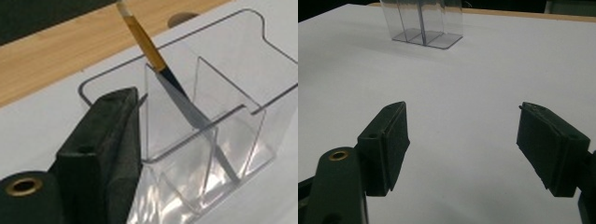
Depth-wise, the point at 18,200 or the pencil at 168,76: which comes first? Format: JSON
=> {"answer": "point at 18,200"}
What depth does the camera see the point at 22,11 at in cm? Format: JSON
=> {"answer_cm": 158.4}
Which of the point at 238,62 and the point at 22,83 is the camera farther from? Format: JSON
=> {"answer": "point at 22,83"}
Is the point at 274,168 more than 70 cm from where the picture was taken? Format: JSON
=> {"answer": false}
Say the depth of the point at 221,67. In cm, please. Format: JSON
=> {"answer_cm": 26.4}
please estimate depth for the point at 50,30
In cm, please. Format: JSON
=> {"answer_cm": 42.6}
